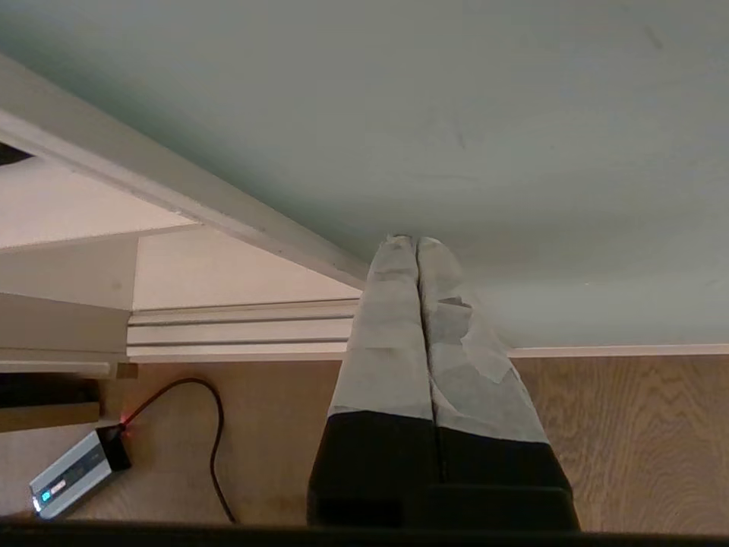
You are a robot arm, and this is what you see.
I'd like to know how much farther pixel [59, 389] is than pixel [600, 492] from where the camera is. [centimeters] 30.6
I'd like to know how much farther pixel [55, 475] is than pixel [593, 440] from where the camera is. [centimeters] 26.7
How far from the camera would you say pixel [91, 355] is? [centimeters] 94.3
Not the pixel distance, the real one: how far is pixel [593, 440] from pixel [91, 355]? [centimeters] 91.9
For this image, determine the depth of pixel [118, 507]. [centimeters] 102.6
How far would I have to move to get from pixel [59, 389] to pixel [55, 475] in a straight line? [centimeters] 18.3
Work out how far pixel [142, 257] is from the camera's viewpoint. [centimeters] 103.5
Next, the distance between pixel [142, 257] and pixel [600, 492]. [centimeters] 96.5
